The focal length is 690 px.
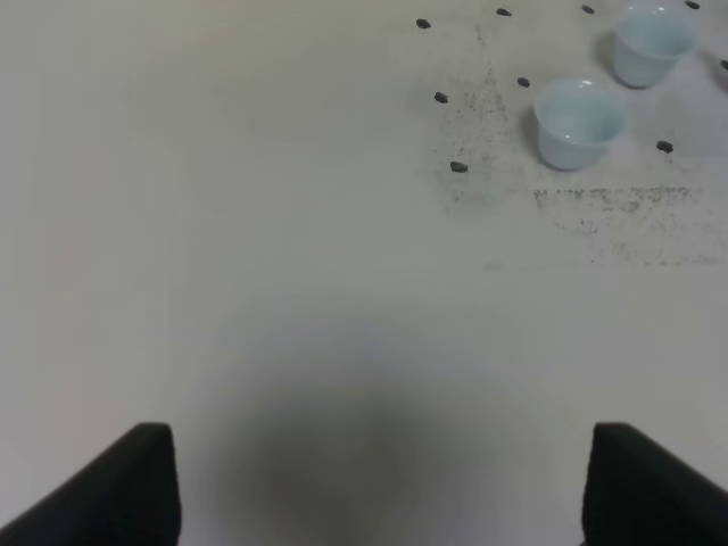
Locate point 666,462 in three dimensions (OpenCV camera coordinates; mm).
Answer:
(43, 27, 101)

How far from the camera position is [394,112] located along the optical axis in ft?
1.476

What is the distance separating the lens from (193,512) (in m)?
0.102

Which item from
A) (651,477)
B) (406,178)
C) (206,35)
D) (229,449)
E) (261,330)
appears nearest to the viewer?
(651,477)

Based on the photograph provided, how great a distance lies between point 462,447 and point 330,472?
0.208 ft

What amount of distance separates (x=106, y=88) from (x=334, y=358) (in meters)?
0.241

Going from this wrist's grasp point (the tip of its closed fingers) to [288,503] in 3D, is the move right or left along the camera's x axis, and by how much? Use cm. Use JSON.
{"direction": "left", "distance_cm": 4.0}

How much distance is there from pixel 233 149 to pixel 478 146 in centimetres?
15.3

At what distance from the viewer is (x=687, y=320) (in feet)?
1.233

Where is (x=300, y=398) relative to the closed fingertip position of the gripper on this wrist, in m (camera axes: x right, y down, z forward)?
(-0.037, 0.029, 0.212)

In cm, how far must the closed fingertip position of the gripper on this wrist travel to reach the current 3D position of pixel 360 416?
21.2

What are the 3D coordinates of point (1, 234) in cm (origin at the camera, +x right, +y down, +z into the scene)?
(-19.9, -2.3, 37.7)

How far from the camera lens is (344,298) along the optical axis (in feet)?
1.211

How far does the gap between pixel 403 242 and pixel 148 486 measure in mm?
302

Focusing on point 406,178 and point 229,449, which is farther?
point 406,178

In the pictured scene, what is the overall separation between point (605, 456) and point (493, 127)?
0.363 m

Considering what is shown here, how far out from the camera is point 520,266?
389 millimetres

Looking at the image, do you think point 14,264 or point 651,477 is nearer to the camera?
point 651,477

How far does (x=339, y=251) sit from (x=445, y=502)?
5.75 inches

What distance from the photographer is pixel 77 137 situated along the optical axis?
1.377 ft

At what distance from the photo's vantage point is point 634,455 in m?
0.103

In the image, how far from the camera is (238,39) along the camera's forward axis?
1.570 ft

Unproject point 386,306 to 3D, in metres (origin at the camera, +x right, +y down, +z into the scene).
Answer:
(0.009, 0.016, 0.368)

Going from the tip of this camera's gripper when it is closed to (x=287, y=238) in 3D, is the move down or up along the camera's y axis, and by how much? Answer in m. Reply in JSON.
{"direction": "up", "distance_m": 0.052}

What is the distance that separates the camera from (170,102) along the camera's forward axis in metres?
0.441

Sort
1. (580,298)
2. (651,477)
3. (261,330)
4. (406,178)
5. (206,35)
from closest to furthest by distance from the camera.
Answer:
(651,477)
(261,330)
(580,298)
(406,178)
(206,35)

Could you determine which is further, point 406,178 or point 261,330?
point 406,178
